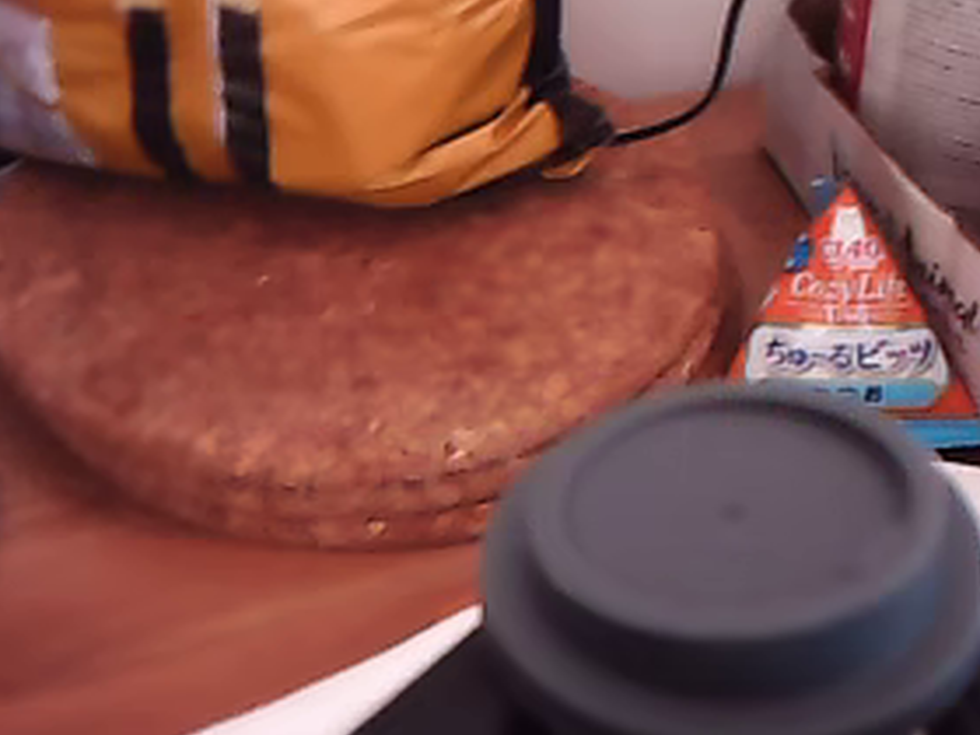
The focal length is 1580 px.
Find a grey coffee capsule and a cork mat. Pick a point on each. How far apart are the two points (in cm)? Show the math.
Grey coffee capsule: pixel (736, 607), depth ≈ 9.2 cm
Cork mat: pixel (362, 330), depth ≈ 36.1 cm
Offset across the image ≈ 7.3 cm
Depth offset = 36.1 − 9.2 = 26.9 cm
Total distance = √(offset across the image² + depth offset²) = √(7.3² + 26.9²) = 27.9 cm
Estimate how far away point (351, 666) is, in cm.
31.5
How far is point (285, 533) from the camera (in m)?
0.336
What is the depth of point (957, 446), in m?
0.376
